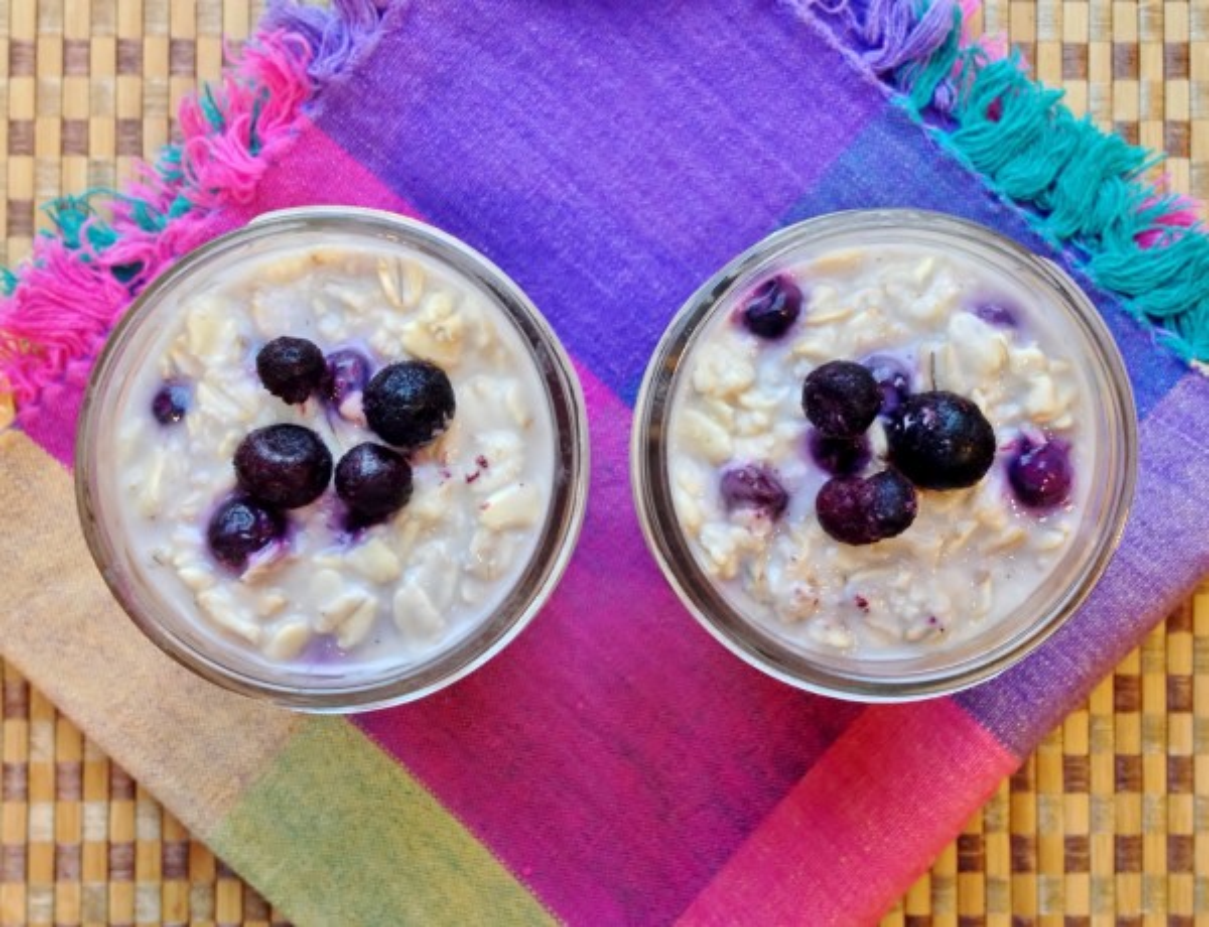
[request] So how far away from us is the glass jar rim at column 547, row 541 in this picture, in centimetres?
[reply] 37.9 centimetres.
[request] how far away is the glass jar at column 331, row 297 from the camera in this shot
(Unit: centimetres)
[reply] 37.9 centimetres.
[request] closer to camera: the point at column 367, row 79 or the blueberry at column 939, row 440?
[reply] The blueberry at column 939, row 440.
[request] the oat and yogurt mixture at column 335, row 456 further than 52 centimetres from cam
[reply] No.
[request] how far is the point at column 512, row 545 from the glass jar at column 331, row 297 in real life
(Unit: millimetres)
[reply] 50 millimetres.
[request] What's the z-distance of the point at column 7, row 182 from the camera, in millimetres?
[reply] 430 millimetres.
